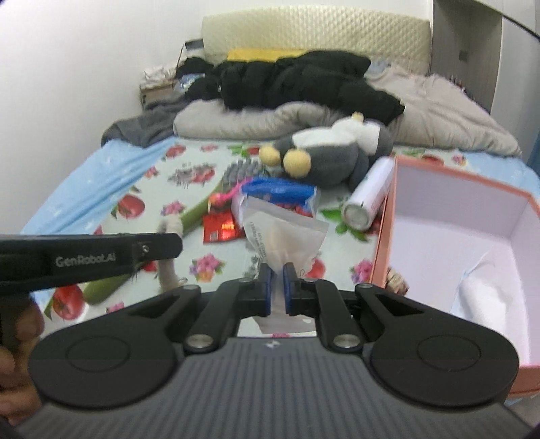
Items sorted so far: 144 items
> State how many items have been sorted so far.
So far, 144 items have been sorted.
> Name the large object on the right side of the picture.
An open box with a white interior
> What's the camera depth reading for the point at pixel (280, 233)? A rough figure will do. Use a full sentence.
In this image, the depth of the point at pixel (280, 233) is roughly 0.14 m.
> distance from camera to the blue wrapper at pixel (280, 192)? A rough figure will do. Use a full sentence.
The blue wrapper at pixel (280, 192) is at a depth of 0.44 m.
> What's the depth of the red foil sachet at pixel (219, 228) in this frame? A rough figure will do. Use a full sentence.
Seen from the camera, the red foil sachet at pixel (219, 228) lies at a depth of 0.44 m.
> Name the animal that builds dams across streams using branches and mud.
The beaver
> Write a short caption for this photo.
Robot gripper above a cluttered bed
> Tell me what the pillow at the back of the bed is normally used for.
It is used to rest your head on while sleeping.
